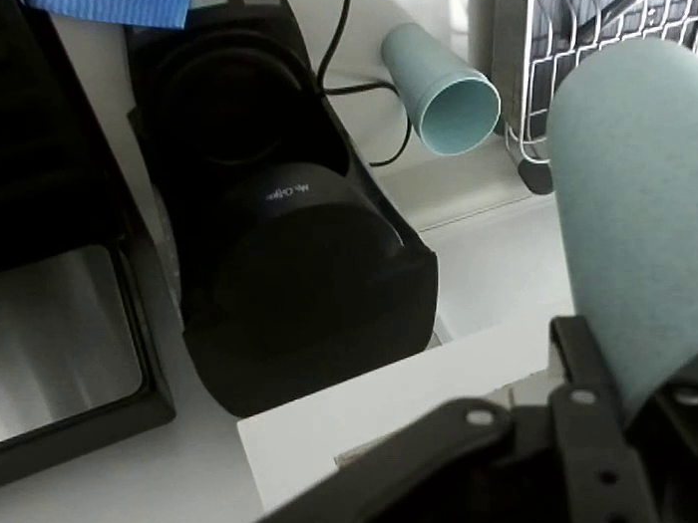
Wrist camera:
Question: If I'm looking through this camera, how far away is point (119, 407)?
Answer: Its depth is about 62.8 cm.

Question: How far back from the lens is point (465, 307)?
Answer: About 81.5 cm from the camera.

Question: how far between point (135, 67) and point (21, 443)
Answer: The distance is about 33.7 cm.

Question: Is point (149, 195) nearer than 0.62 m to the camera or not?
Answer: nope

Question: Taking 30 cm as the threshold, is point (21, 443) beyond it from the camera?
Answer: yep

